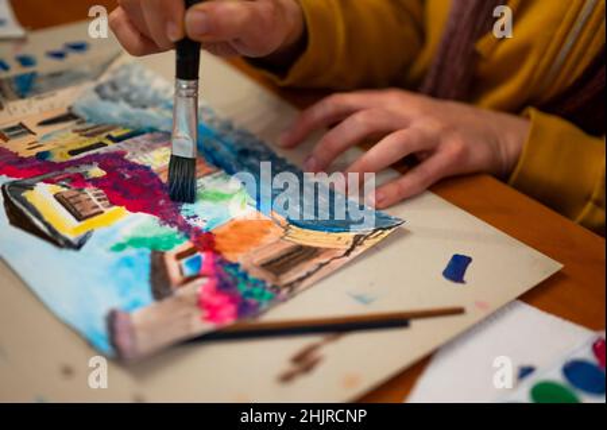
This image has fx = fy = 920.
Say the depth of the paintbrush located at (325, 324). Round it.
54 cm
